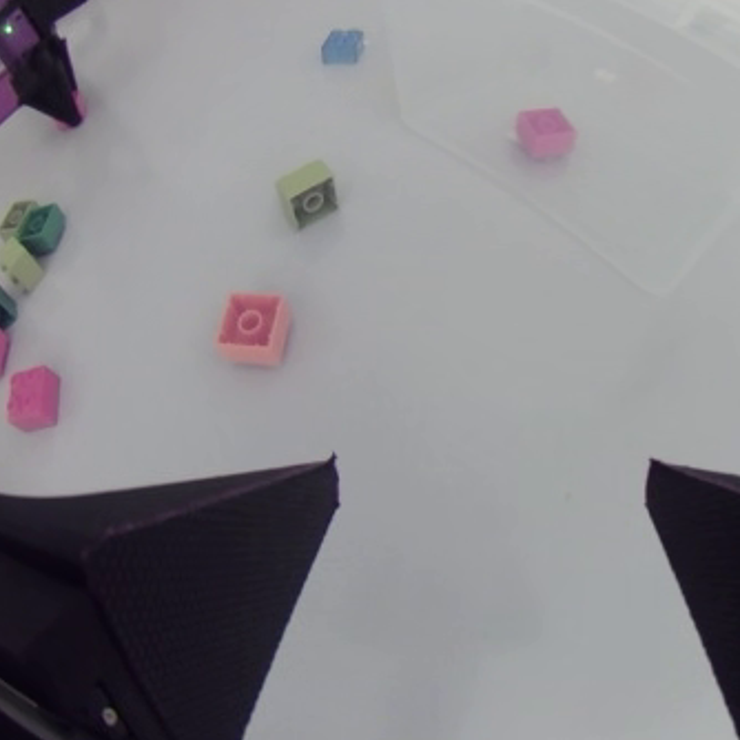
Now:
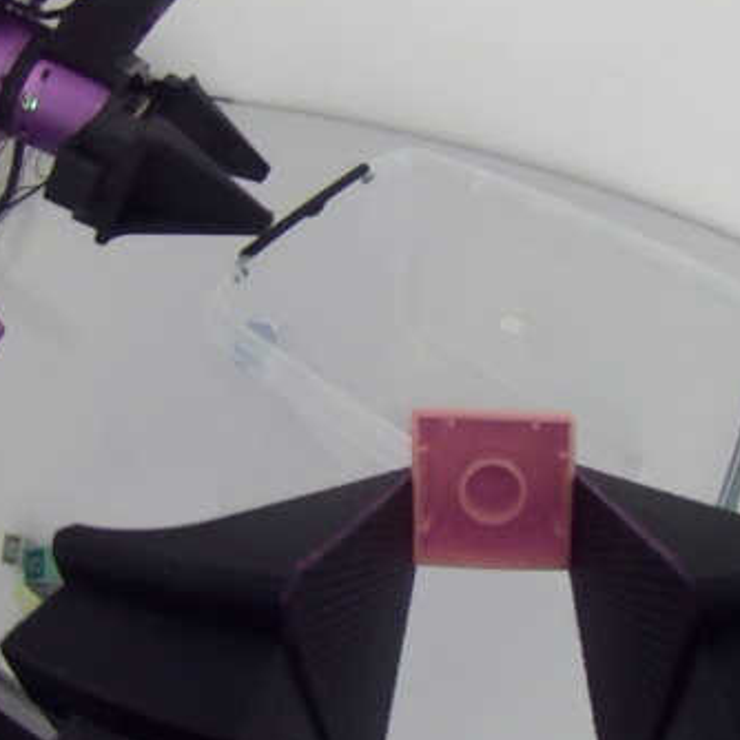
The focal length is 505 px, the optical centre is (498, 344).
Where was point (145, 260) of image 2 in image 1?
[234, 5]
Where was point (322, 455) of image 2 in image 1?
[395, 128]
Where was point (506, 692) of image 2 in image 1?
[567, 382]
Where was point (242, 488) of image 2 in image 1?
[299, 147]
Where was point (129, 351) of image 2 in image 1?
[204, 59]
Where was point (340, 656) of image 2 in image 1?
on the gripper
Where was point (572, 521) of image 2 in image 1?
on the gripper
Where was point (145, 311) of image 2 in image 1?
[227, 34]
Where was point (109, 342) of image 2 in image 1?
[183, 55]
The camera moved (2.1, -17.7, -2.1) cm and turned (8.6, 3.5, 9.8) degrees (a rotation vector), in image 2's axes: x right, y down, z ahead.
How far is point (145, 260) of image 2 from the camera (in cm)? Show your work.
In image 1: (234, 5)
Lens distortion: too large to triangulate
Depth ≈ 49.8 cm
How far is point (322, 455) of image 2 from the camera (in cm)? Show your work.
In image 1: (395, 128)
Lens distortion: too large to triangulate
Depth ≈ 37.5 cm
